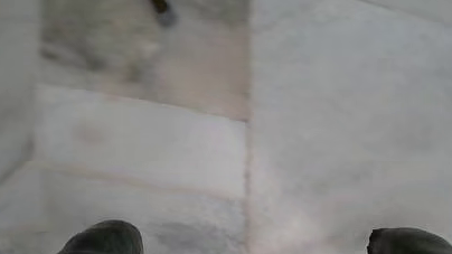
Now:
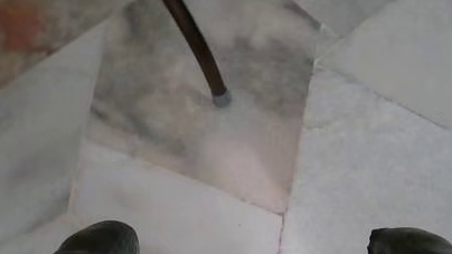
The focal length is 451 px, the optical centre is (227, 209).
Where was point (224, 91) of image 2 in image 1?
[168, 9]
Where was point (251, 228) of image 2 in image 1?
[218, 139]
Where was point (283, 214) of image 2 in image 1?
[247, 120]
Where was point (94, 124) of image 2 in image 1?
[46, 67]
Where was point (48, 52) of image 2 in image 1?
out of view
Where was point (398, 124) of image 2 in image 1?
[344, 13]
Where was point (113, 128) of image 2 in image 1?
[65, 67]
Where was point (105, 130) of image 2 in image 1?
[58, 70]
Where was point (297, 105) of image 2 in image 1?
[241, 12]
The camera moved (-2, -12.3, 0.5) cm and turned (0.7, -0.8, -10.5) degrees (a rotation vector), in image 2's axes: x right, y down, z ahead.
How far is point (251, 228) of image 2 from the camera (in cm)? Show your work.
In image 1: (218, 139)
Lens distortion: small
With the camera's turn undone = (218, 139) rotated by (-0.7, 0.8, 10.5) degrees = (237, 145)
Disparity in y = 145 − 228 = -83 px
Pixels from centre = 145 − 209 = -64 px
Depth = (focal length × move down − pixels from centre × move ahead) / disparity = (451 × (-12.3) − (-64) × 0.5) / (-83) = (-5547.3 − (-32)) / (-83) = -5515.3 / (-83) = 66.4 cm
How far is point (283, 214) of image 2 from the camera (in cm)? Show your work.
In image 1: (247, 120)
Lens distortion: small
With the camera's turn undone = (247, 120) rotated by (-0.7, 0.8, 10.5) degrees = (269, 131)
Disparity in y = 131 − 214 = -83 px
Pixels from centre = 131 − 209 = -78 px
Depth = (focal length × move down − pixels from centre × move ahead) / disparity = (451 × (-12.3) − (-78) × 0.5) / (-83) = (-5547.3 − (-39)) / (-83) = -5508.3 / (-83) = 66.4 cm
